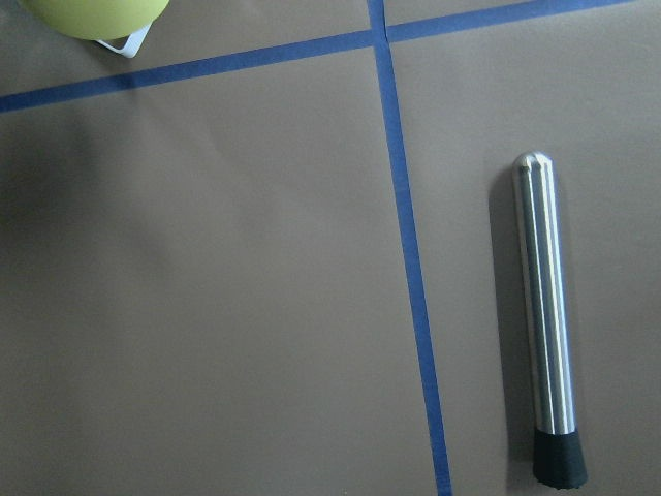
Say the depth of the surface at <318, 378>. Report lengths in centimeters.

32.1 cm

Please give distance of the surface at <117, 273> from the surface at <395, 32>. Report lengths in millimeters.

233 mm

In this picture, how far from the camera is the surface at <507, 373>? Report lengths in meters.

0.317 m

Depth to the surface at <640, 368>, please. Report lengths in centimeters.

31.4 cm

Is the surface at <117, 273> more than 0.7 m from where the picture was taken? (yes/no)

no

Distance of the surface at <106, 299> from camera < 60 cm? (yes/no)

yes

